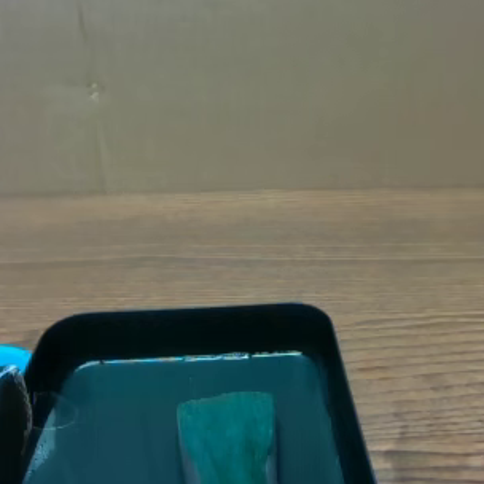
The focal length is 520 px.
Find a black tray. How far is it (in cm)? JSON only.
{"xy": [191, 323], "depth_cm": 35.5}
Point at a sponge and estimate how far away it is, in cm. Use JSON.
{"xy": [230, 438], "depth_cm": 26.9}
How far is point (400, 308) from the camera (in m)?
0.424
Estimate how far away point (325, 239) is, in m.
0.529
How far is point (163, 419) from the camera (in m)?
0.316
